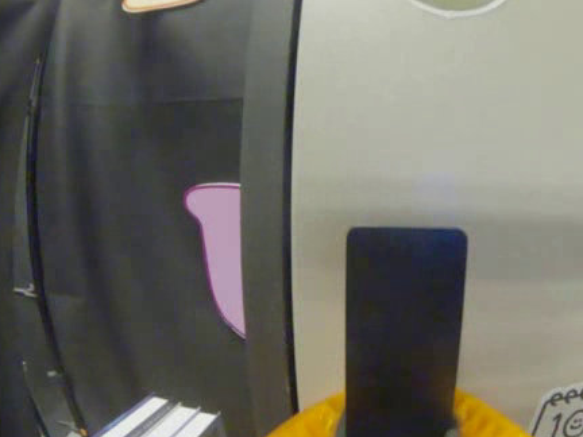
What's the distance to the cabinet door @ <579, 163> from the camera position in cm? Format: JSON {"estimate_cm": 12.1}
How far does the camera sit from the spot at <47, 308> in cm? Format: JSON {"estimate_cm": 66.8}
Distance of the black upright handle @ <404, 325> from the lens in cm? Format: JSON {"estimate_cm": 10.8}
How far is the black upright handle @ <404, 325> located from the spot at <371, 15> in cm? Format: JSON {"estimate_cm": 10.9}
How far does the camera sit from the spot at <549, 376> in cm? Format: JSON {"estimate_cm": 13.0}
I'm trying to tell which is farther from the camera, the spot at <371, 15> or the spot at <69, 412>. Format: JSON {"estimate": "spot at <69, 412>"}
